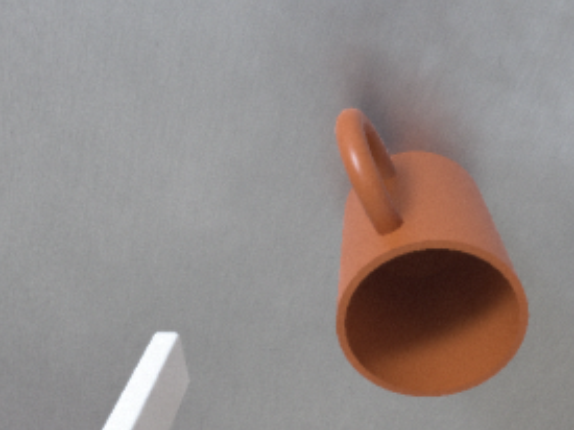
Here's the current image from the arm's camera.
| the mug near (424, 295) depth value | 0.257 m |
| the surface at (24, 380) depth (from camera) | 0.336 m |
| which nearer the surface at (251, 32) vs the surface at (253, 391) | the surface at (251, 32) |
| camera-to-surface at (266, 193) distance | 0.268 m |
| distance from camera to the surface at (236, 289) | 0.293 m |
| estimated depth of the surface at (376, 124) | 0.248 m |
| the surface at (568, 124) depth | 0.236 m |
